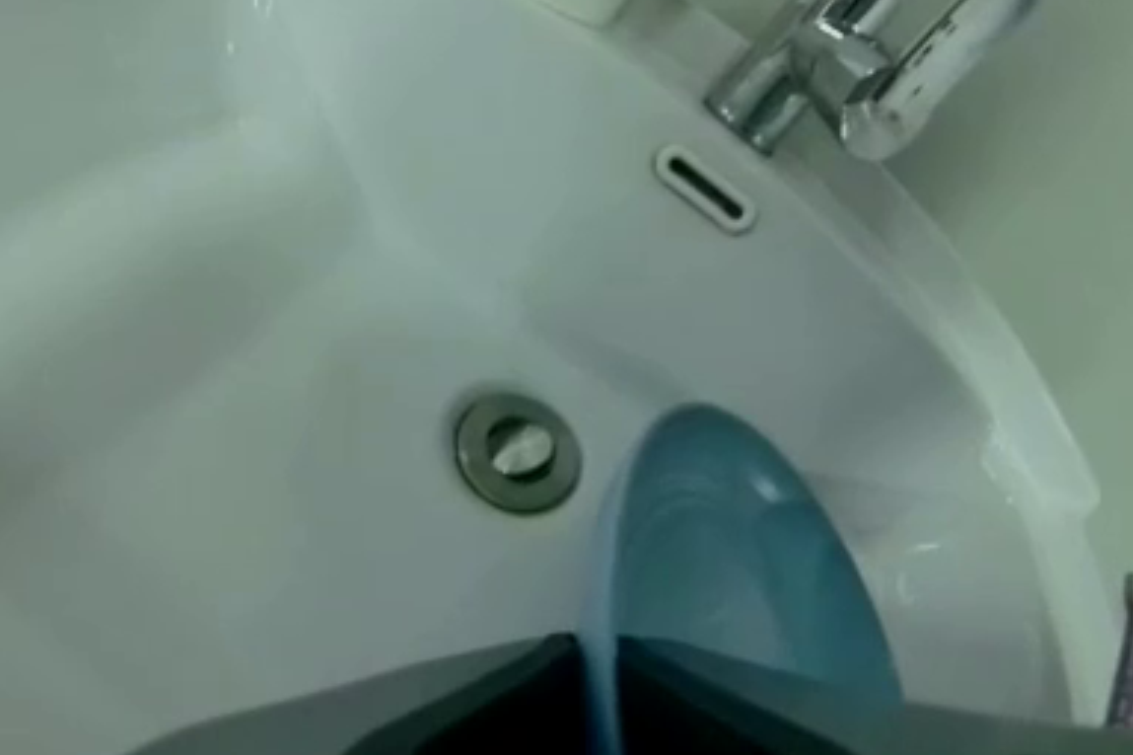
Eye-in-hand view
Verify: width of the drain > 5 inches?
A) Yes
B) No
B) No
